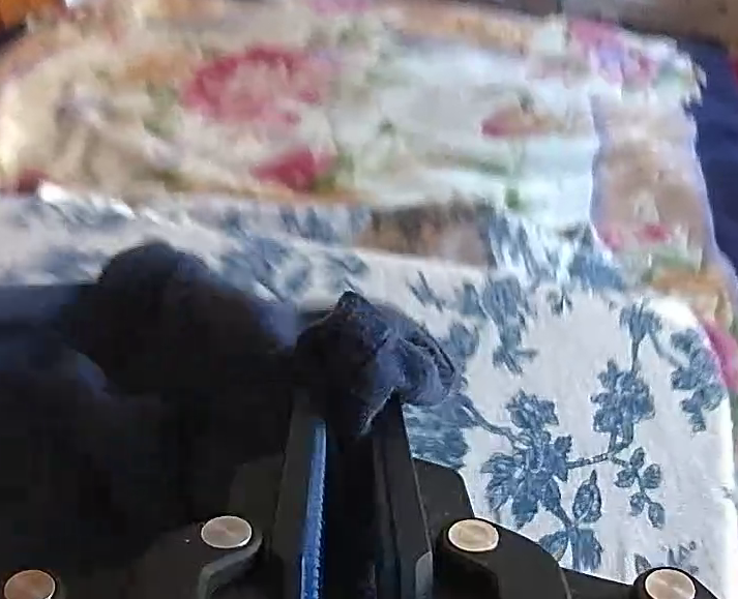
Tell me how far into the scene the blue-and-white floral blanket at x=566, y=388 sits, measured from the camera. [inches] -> roughly 8.9 inches
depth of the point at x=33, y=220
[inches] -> roughly 11.9 inches
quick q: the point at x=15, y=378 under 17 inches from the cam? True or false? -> true
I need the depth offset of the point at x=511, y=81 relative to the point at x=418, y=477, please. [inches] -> roughly 34.9 inches
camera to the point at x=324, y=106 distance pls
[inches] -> roughly 36.5 inches
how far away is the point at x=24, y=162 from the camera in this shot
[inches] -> roughly 32.4 inches
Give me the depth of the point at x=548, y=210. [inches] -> roughly 29.0 inches
